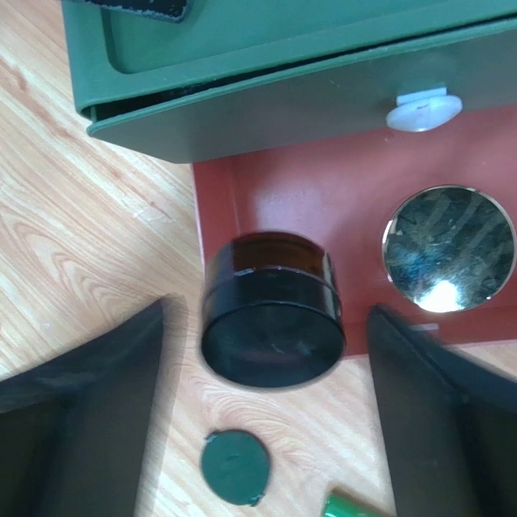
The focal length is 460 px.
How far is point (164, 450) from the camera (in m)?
0.351
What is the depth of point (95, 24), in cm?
11.9
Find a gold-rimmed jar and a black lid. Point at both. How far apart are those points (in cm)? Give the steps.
Gold-rimmed jar: pixel (449, 248), depth ≈ 20.1 cm
Black lid: pixel (272, 317), depth ≈ 12.3 cm
Difference in the image plane ≈ 8.0 cm
Depth difference = 20.1 − 12.3 = 7.8 cm
Distance = √(difference in the image plane² + depth difference²) = √(8.0² + 7.8²) = 11.2 cm
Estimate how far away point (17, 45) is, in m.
0.368
